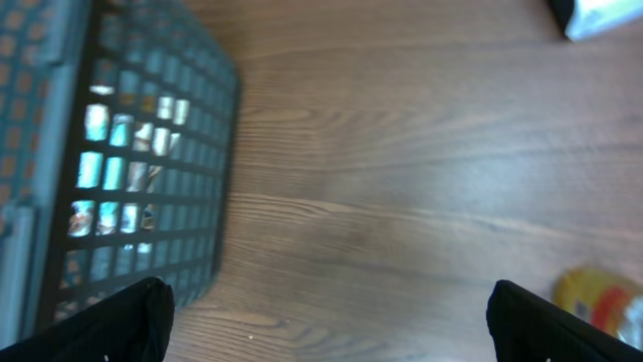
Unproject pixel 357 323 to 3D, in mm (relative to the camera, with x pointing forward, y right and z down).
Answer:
(402, 43, 174)

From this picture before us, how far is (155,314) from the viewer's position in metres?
0.088

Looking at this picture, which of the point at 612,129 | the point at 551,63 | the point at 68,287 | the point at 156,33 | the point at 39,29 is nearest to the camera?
the point at 68,287

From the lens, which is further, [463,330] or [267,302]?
[267,302]

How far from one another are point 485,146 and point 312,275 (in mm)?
264

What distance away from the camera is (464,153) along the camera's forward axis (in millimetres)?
386

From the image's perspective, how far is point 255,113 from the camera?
47.2 cm

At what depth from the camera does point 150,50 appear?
0.920 ft

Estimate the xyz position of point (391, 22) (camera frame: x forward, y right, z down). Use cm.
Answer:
(42.8, 9.1, -21.0)

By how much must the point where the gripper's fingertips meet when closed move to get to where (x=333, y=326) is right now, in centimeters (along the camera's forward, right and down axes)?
(31.4, 1.4, 14.8)

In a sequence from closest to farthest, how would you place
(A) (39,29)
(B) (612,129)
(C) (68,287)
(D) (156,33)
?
(C) (68,287) → (D) (156,33) → (B) (612,129) → (A) (39,29)

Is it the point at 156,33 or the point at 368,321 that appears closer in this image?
the point at 156,33

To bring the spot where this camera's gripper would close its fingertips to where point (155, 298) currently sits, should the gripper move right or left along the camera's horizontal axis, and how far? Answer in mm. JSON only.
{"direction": "left", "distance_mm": 44}

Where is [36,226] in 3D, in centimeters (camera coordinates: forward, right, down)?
(19.3, -17.1, 2.7)

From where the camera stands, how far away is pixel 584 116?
35.4 cm

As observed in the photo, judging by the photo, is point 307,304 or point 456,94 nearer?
point 456,94

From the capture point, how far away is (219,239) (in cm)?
44.2

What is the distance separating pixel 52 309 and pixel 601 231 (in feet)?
1.600

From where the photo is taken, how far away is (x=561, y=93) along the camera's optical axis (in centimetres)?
36.2

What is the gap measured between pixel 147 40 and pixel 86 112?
93 millimetres

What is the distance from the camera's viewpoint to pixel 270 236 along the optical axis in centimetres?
44.6

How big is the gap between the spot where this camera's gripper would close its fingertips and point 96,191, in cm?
21.8

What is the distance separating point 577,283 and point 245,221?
1.303 ft

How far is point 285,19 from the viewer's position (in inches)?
18.70

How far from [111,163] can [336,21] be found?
34.2 cm

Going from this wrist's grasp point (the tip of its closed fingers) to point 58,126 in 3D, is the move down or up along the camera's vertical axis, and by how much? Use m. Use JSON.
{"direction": "up", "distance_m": 0.068}

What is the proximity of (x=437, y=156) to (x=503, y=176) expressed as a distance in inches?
3.00
